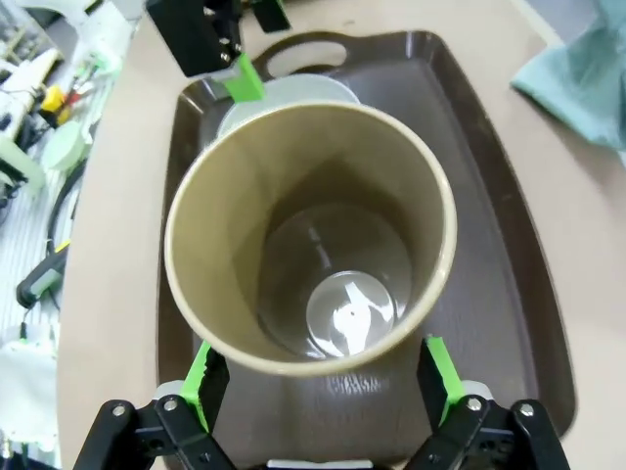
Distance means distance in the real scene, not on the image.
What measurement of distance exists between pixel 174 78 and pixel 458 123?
13.67 inches

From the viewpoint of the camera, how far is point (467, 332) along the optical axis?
0.738ft

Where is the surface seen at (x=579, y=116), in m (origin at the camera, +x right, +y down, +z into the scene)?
(0.256, -0.124, 0.265)

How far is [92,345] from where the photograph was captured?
11.08 inches

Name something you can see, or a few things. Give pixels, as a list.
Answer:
- cup (311, 236)

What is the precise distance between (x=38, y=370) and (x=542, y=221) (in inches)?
24.77

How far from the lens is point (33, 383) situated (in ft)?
1.157

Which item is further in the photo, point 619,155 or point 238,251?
point 619,155

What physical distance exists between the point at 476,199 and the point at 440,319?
3.94 inches

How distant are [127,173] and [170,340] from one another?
20.9cm

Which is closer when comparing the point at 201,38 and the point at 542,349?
the point at 201,38

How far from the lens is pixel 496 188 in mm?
251

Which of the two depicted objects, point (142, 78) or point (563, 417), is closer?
point (563, 417)

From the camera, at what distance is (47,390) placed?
1.225ft

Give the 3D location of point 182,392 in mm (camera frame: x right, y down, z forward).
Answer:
(-42, 46, 97)

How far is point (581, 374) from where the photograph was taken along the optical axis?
0.637ft

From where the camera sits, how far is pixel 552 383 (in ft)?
0.627

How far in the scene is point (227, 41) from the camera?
0.571 ft
